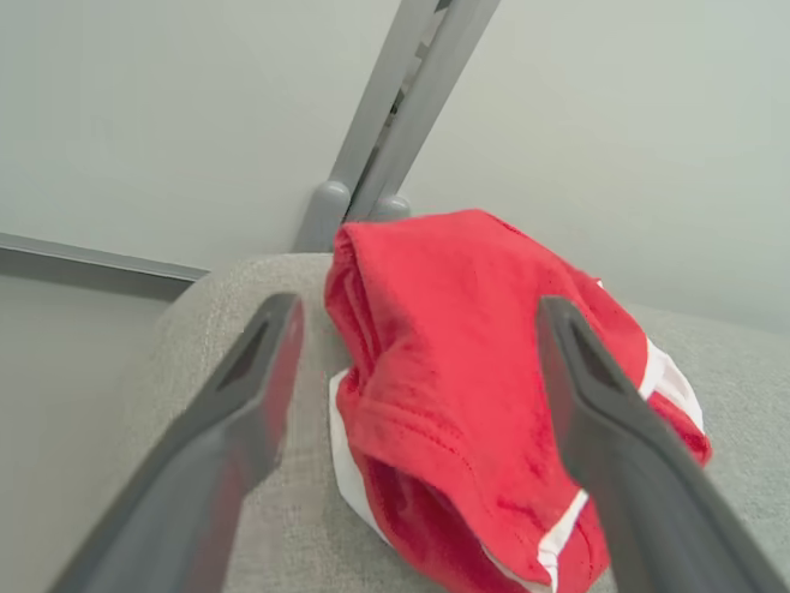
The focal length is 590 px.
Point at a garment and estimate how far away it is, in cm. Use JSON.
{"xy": [458, 387], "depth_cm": 17.9}
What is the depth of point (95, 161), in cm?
54.3
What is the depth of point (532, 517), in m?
0.182
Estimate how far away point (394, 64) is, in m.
0.533
